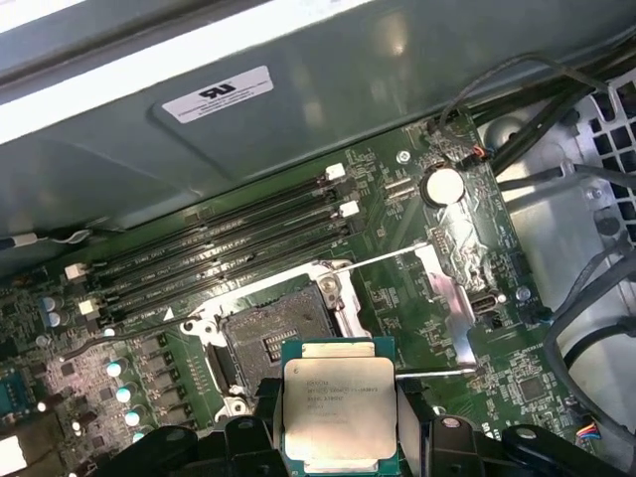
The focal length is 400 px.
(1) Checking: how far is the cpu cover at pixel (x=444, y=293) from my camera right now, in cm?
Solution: 21.9 cm
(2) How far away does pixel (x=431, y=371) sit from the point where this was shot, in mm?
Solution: 220 mm
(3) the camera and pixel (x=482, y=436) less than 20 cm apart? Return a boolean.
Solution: true
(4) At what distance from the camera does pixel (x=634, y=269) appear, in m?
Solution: 0.155 m
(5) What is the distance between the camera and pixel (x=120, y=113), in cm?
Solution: 10.1 cm
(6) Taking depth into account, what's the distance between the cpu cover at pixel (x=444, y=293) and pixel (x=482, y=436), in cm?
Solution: 11.6 cm
